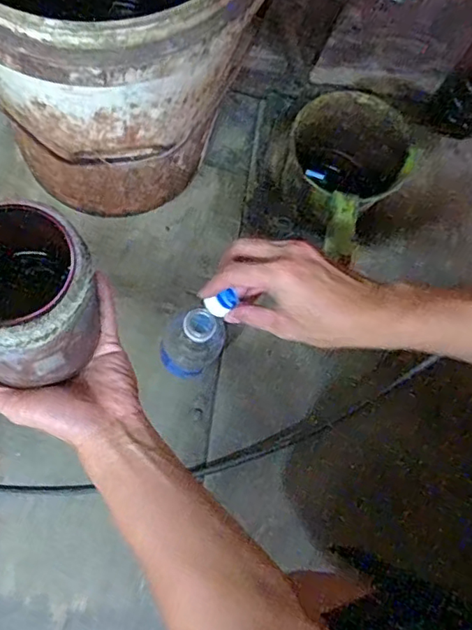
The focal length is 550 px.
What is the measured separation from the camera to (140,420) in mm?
400

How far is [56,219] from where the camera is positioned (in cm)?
34.7

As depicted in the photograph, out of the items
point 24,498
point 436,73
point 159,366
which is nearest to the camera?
point 24,498

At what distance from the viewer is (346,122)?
70.4cm

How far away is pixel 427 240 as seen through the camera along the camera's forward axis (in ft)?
2.75

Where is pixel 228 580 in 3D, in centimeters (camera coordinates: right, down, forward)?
(-0.7, 16.9, 34.3)

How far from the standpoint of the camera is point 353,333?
44.5 centimetres

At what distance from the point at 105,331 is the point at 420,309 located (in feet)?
0.77

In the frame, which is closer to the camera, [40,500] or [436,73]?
[40,500]

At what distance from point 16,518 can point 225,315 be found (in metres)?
0.38

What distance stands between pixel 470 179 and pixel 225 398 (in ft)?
1.59

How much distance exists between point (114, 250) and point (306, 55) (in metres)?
0.40

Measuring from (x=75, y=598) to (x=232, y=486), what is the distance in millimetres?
230

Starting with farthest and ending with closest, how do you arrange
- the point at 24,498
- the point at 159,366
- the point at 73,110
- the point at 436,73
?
the point at 436,73
the point at 159,366
the point at 24,498
the point at 73,110

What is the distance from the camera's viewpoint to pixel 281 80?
0.88m

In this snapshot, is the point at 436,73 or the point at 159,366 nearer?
the point at 159,366

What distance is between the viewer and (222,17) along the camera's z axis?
44.4cm

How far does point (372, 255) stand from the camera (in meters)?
0.80

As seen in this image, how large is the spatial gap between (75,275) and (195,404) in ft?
1.30

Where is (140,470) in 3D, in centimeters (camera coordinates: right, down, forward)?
(-7.0, 11.2, 37.7)

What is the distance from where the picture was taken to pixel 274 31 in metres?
0.81

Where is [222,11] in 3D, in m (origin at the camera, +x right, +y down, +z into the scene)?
(-0.016, -0.231, 0.439)
